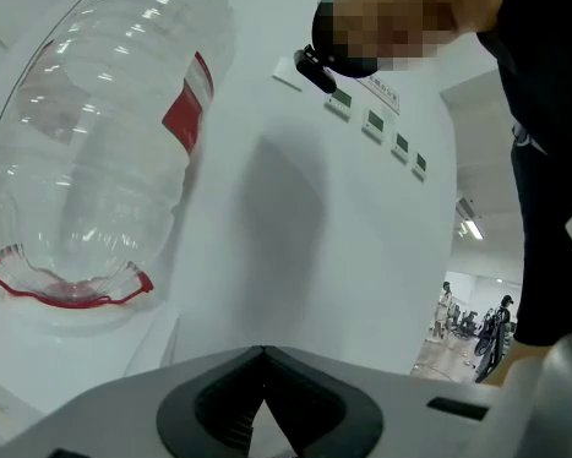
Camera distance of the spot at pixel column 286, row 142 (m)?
0.422 m.
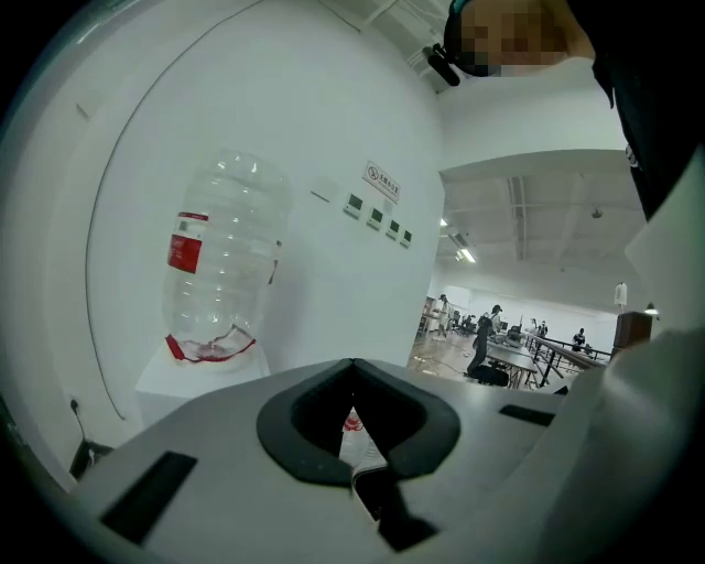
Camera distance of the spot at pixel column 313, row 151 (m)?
0.552 m.
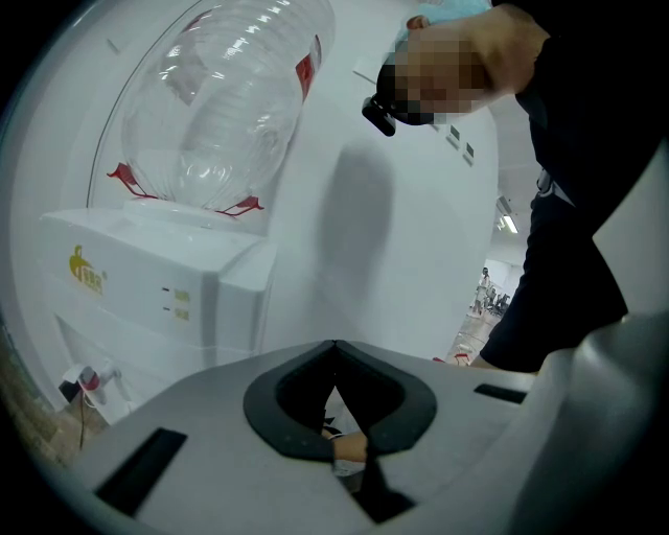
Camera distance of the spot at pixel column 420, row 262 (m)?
0.510 m.
